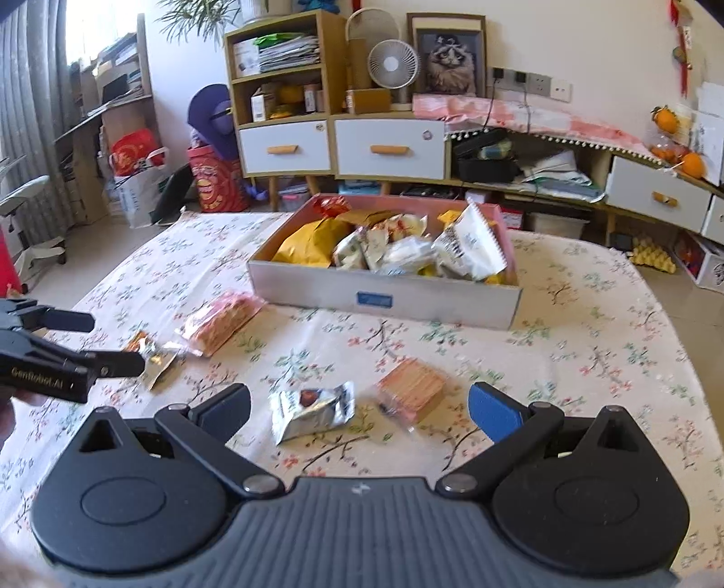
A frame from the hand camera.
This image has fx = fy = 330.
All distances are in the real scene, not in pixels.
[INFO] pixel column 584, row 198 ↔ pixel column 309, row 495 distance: 116 centimetres
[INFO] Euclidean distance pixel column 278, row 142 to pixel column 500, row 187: 80 centimetres
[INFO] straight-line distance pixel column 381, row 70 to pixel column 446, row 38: 30 centimetres
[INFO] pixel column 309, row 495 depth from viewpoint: 5 centimetres
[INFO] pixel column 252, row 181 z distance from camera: 132 centimetres
